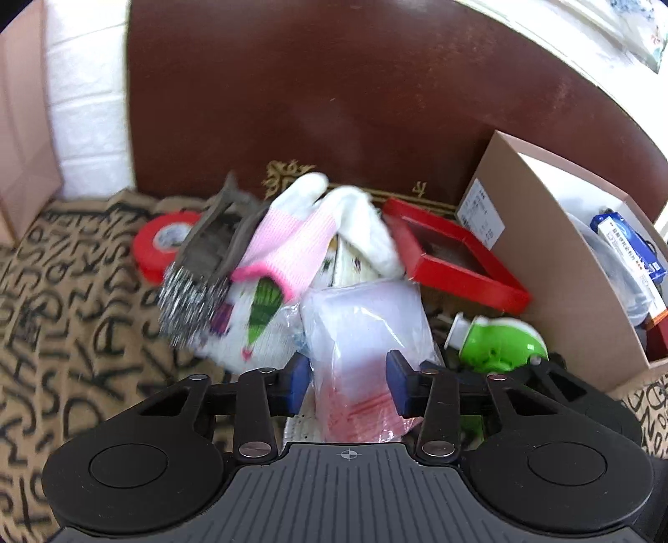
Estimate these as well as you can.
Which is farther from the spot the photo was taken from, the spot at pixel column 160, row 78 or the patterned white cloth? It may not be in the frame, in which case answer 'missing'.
The spot at pixel column 160, row 78.
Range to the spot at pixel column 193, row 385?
8.7 centimeters.
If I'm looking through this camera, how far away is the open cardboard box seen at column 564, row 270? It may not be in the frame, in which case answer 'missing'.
18.2 centimeters.
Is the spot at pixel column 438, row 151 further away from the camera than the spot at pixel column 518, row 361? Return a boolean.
True
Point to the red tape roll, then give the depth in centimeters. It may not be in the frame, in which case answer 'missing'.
column 162, row 241, 21.2 centimeters
